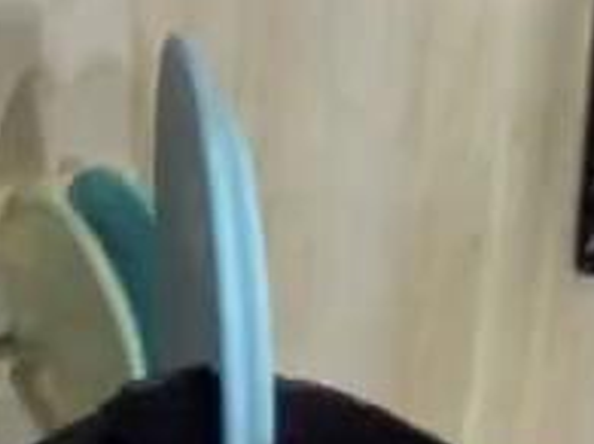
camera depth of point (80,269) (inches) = 14
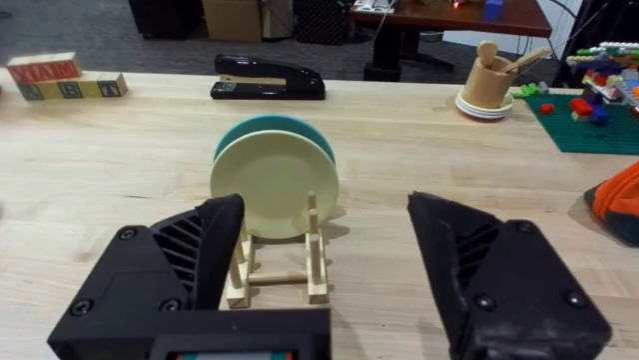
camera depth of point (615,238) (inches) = 14
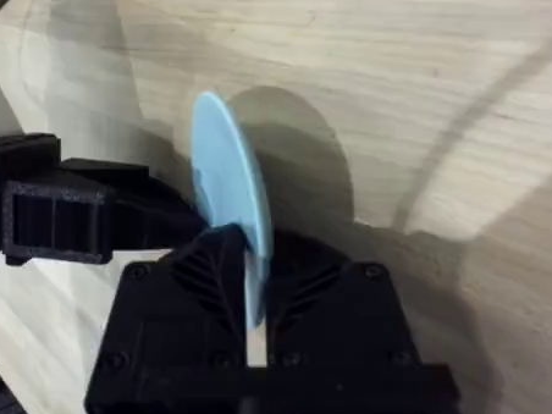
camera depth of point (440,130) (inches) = 7
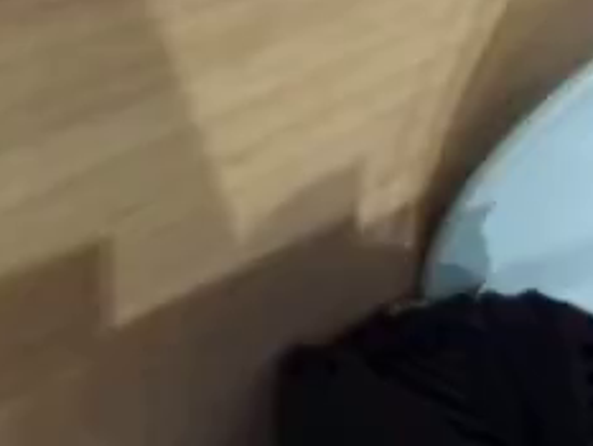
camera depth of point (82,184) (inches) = 4
